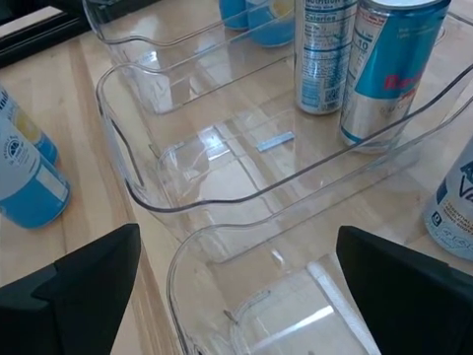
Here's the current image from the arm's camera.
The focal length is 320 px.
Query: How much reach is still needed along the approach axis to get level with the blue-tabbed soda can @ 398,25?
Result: Around 12.1 centimetres forward.
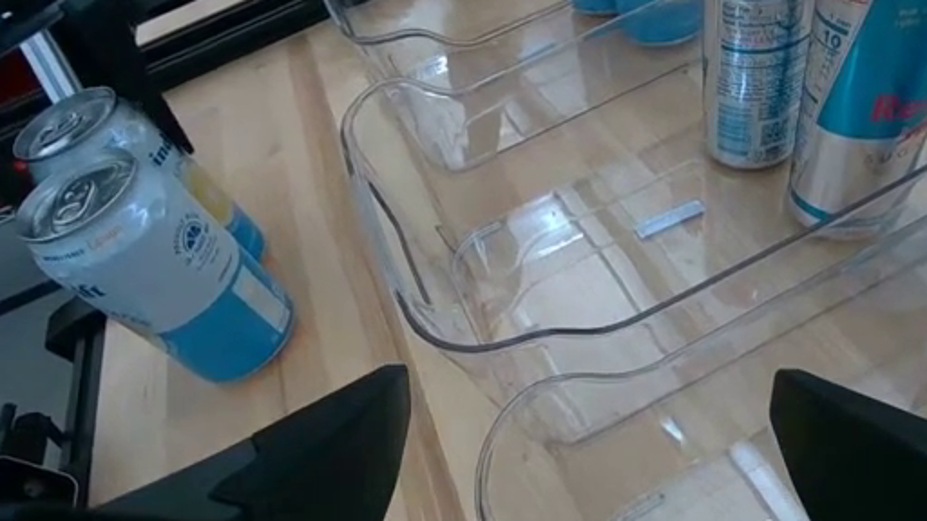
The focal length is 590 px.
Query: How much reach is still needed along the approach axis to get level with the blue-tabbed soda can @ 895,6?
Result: Around 12.0 centimetres forward.
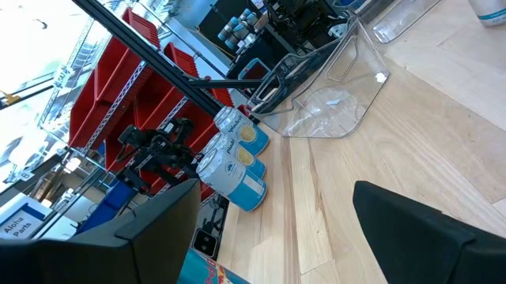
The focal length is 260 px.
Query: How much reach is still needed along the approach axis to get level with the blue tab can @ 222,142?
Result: Around 36.0 centimetres forward.
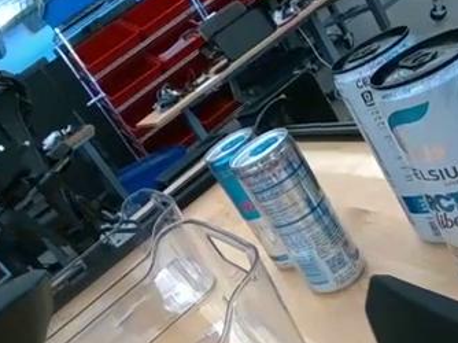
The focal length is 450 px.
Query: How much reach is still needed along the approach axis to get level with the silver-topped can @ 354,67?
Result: Around 21.3 centimetres forward.
